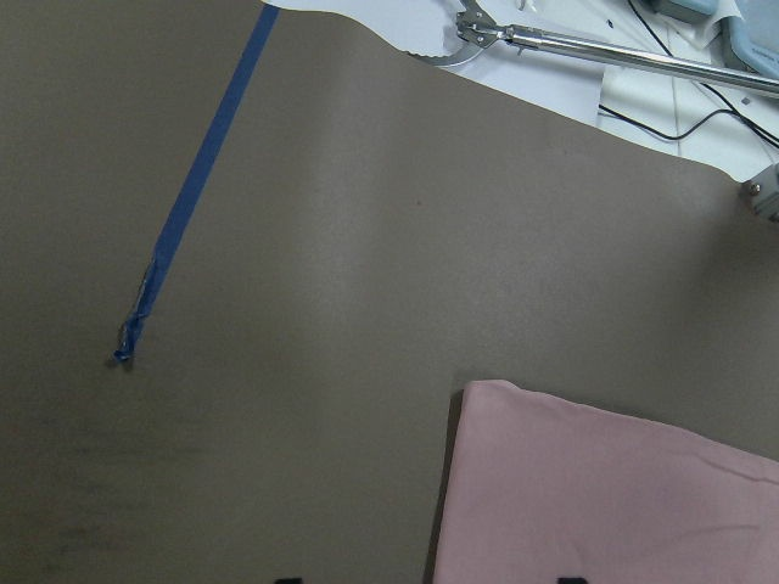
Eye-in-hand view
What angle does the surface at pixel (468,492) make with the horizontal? about 1°
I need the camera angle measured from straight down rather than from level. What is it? about 30°
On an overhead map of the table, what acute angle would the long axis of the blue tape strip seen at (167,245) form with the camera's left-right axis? about 79°
